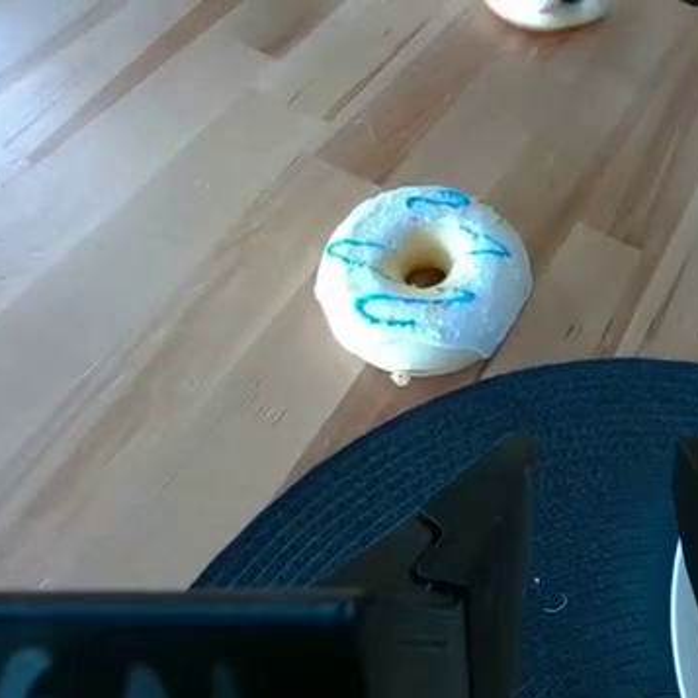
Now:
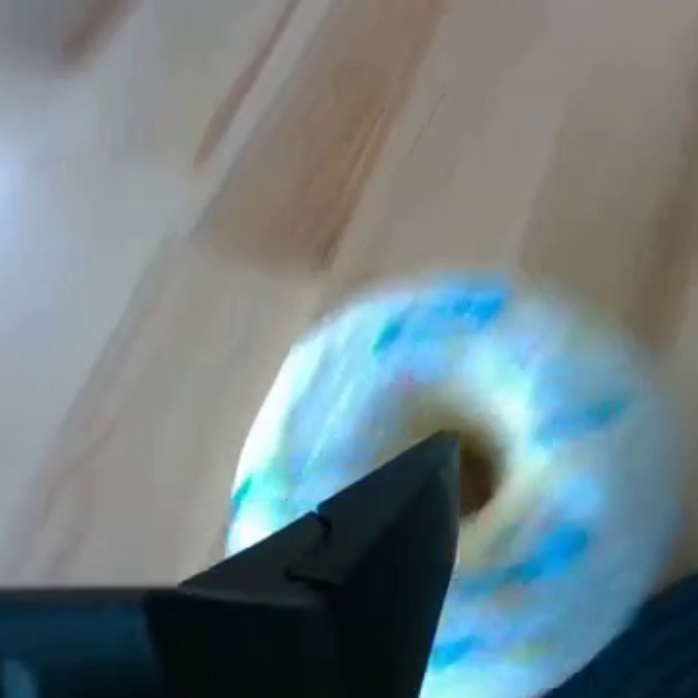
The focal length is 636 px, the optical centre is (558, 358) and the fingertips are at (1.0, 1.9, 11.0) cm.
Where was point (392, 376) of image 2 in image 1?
[407, 217]
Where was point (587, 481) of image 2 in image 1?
[485, 274]
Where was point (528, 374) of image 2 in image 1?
[471, 230]
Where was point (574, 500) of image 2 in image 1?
[476, 280]
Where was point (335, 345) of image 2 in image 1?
[385, 201]
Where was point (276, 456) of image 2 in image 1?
[348, 236]
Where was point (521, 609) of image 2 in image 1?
[435, 316]
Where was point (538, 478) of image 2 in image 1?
[464, 270]
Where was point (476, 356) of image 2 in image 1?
[448, 218]
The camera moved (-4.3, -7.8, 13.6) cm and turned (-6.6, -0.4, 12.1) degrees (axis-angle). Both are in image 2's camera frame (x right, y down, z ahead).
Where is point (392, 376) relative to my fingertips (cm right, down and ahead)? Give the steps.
Same point in image 1: (407, 217)
Lens distortion: small
With the camera's turn undone = (407, 217) rotated by (6.6, 0.4, -12.1) degrees = (372, 175)
Disparity in y = 175 − 376 = -201 px
Pixels from centre = 175 − 358 = -183 px
Depth = (focal length × move down − pixels from centre × move ahead) ÷ disparity = (636 × (-7.8) − (-183) × 13.6) ÷ (-201) = (-4960.8 − (-2488.8)) ÷ (-201) = -2472 ÷ (-201) = 12.3 cm
Right of the camera = (x − centre x) × depth ÷ focal length = (392 − 558) × 12.3 ÷ 636 = -3.2 cm
Down from the camera = (y − centre y) × depth ÷ focal length = (376 − 358) × 12.3 ÷ 636 = 0.3 cm
From the fingertips = (right, down, depth) − fingertips = (-3.2, 0.3, 12.3) − (1.0, 1.9, 11.0) = (-4.2, -1.6, 1.3) cm
Is that point where the fingertips would close? no
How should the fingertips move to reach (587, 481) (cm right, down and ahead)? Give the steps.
Same point in image 1: (485, 274)
Lens distortion: small
With the camera's turn undone = (485, 274) rotated by (6.6, 0.4, -12.1) degrees = (464, 216)
Disparity in y = 216 − 481 = -265 px
Pixels from centre = 216 − 358 = -142 px
Depth = (focal length × move down − pixels from centre × move ahead) ÷ disparity = (636 × (-7.8) − (-142) × 13.6) ÷ (-265) = (-4960.8 − (-1931.2)) ÷ (-265) = -3029.6 ÷ (-265) = 11.4 cm
Right of the camera = (x − centre x) × depth ÷ focal length = (587 − 558) × 11.4 ÷ 636 = 0.5 cm
Down from the camera = (y − centre y) × depth ÷ focal length = (481 − 358) × 11.4 ÷ 636 = 2.2 cm
From the fingertips = (right, down, depth) − fingertips = (0.5, 2.2, 11.4) − (1.0, 1.9, 11.0) = (-0.5, 0.3, 0.4) cm
Is that point where the fingertips would close? yes
